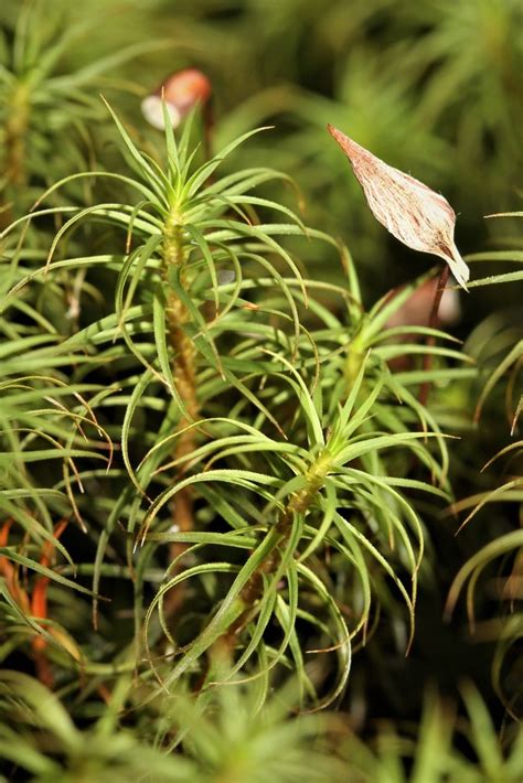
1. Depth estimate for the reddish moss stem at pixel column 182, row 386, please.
~2.8 in
